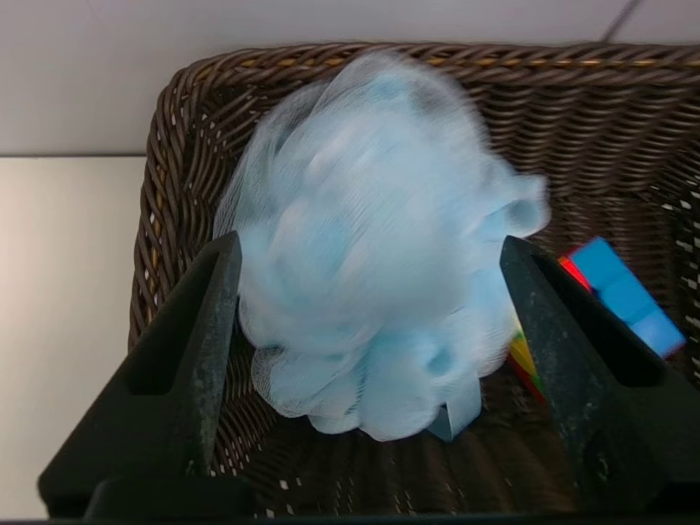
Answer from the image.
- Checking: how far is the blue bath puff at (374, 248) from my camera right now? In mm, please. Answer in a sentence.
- Relative to the camera, the blue bath puff at (374, 248) sits at a depth of 148 mm.
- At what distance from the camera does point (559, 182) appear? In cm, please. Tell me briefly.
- The range from the camera to point (559, 182) is 27.0 cm.
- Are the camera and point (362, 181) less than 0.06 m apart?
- nope
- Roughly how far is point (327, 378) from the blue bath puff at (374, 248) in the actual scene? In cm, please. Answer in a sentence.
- distance from point (327, 378) to the blue bath puff at (374, 248) is roughly 5.1 cm
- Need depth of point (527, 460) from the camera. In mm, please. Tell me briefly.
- Point (527, 460) appears at a camera distance of 221 mm.
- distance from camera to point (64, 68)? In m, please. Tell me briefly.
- The distance between the lens and point (64, 68) is 0.220 m.
